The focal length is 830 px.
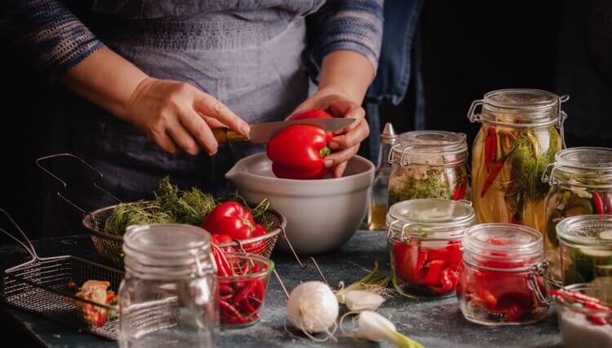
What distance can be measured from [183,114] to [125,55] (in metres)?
0.33

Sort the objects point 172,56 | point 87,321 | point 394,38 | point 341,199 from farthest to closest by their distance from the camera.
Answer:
point 394,38
point 172,56
point 341,199
point 87,321

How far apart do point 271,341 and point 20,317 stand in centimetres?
39

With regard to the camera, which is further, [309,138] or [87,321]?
[309,138]

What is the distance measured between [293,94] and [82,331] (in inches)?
37.5

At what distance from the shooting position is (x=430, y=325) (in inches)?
49.0

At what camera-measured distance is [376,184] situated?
181cm

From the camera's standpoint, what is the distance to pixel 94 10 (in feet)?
5.65

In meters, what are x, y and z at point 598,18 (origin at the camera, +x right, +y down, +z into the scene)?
(0.77, -0.41, 2.18)

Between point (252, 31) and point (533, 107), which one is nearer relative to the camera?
point (533, 107)

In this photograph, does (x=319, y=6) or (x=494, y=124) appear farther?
(x=319, y=6)

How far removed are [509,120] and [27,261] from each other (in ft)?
2.86

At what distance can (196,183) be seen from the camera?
193 centimetres

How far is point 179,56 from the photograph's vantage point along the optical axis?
1814mm

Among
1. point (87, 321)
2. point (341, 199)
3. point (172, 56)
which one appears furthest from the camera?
point (172, 56)

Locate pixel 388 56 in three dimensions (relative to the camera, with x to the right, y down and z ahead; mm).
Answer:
(240, -341, 2420)

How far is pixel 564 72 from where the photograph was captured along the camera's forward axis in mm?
2479

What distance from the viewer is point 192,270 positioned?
1089 millimetres

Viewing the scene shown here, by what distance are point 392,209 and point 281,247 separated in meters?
0.27

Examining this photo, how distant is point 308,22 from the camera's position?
212cm

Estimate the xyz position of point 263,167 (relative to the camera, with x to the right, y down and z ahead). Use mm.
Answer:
(-88, -13, 1713)

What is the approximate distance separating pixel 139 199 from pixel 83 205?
0.13 meters

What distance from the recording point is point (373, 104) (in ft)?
8.17
